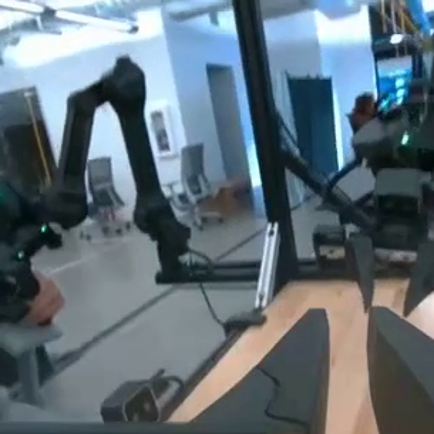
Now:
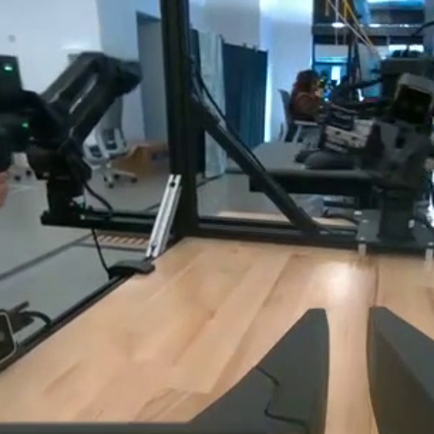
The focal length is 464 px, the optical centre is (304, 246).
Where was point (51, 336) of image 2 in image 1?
[187, 398]
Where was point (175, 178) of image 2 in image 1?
[273, 226]
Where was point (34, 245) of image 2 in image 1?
[141, 293]
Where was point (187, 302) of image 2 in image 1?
hidden
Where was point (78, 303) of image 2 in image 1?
[204, 362]
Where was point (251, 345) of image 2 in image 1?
hidden
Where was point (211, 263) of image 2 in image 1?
hidden
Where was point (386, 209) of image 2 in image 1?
out of view
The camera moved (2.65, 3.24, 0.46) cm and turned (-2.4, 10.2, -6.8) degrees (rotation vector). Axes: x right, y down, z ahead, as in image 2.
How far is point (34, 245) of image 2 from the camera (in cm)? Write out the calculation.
Same point in image 1: (141, 293)
Lens distortion: small
With the camera's turn undone = (141, 293) rotated by (2.4, -10.2, 6.8) degrees = (38, 250)
Shift in y = 250 - 245 = 5 px, too small to triangulate
Estimated depth: about 312.9 cm
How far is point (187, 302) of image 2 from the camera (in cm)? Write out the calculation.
Same point in image 1: hidden, so can't triangulate
Estimated depth: about 56.3 cm
